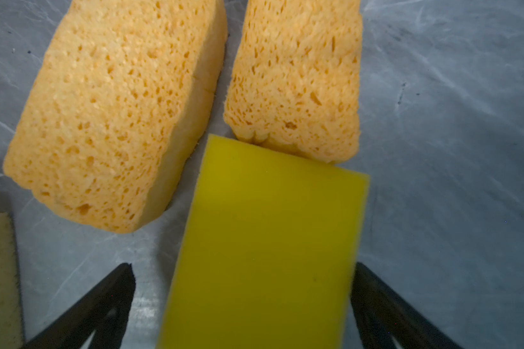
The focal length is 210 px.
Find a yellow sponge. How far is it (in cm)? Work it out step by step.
Pixel: (263, 248)
Opposite edges: (182, 241), (351, 282)
Span in the image = sqrt((351 - 182)^2 + (282 - 241)^2) = 174 px
Physical span ≈ 7.1 cm
Distance from the camera = focal length * physical span / span in the image = 210 * 7.1 / 174 = 8.6 cm
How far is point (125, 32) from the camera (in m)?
0.093
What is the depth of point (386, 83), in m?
0.122
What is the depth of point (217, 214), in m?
0.089
